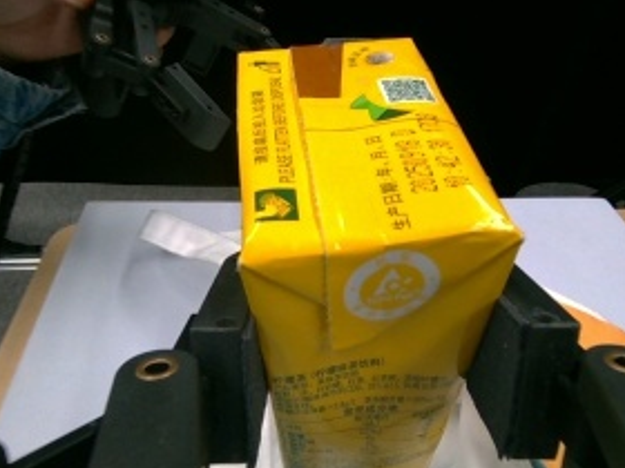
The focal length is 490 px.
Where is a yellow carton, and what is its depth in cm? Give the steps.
Pixel: (380, 235)
Edges: (245, 279), (516, 253)
Size in pixels = √((516 - 245)² + (279 - 253)²) = 272 px
Actual size ≈ 4.0 cm
Distance = focal length × actual size / size in pixels = 490 × 4.0 / 272 = 7.2 cm
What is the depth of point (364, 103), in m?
0.085
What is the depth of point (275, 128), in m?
0.081
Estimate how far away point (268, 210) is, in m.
0.070
